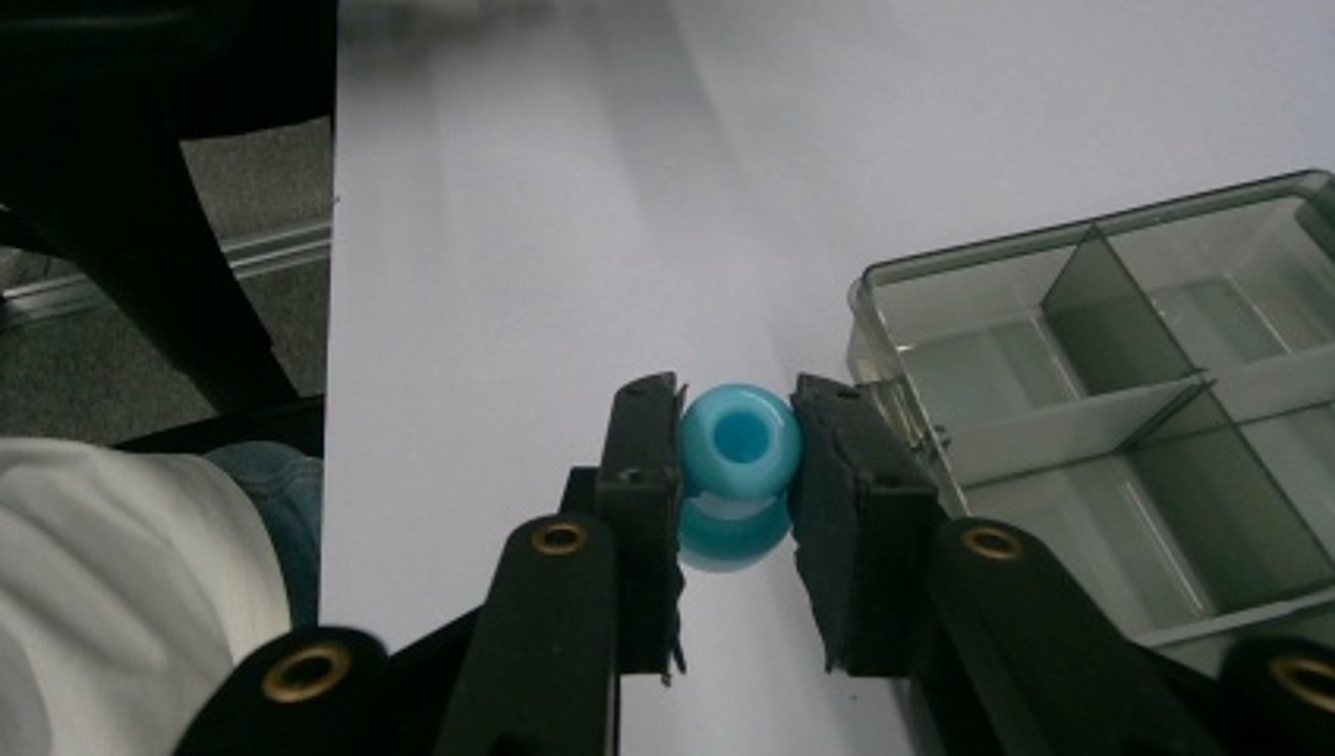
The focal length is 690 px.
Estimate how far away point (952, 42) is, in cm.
28.2
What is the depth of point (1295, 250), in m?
0.19
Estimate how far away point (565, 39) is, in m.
0.30
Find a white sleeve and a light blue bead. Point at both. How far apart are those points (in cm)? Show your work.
White sleeve: at (140, 578), depth ≈ 26.8 cm
Light blue bead: at (738, 423), depth ≈ 8.3 cm
Gap across the image ≈ 22.8 cm
Depth gap = 26.8 - 8.3 = 18.5 cm
Straight-line distance = sqrt(gap across the image^2 + depth gap^2) = sqrt(22.8^2 + 18.5^2) = 29.4 cm
